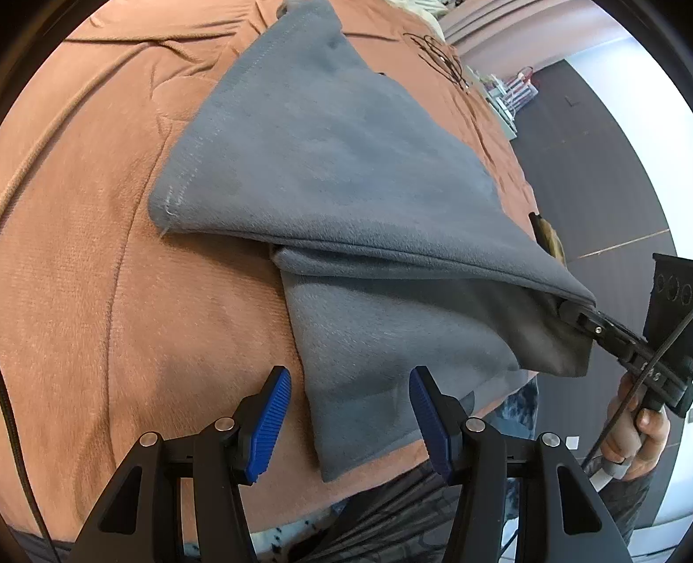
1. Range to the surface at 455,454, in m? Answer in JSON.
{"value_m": 0.061}
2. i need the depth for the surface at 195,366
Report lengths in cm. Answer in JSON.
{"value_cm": 10.2}
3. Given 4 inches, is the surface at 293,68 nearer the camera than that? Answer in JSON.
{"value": false}
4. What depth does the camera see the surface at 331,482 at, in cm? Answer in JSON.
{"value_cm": 12.2}
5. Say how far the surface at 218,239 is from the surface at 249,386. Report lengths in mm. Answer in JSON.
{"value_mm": 73}
